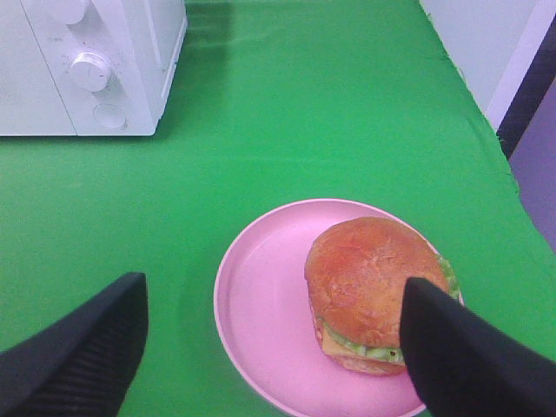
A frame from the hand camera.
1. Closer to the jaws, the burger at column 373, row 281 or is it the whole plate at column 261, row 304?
the burger
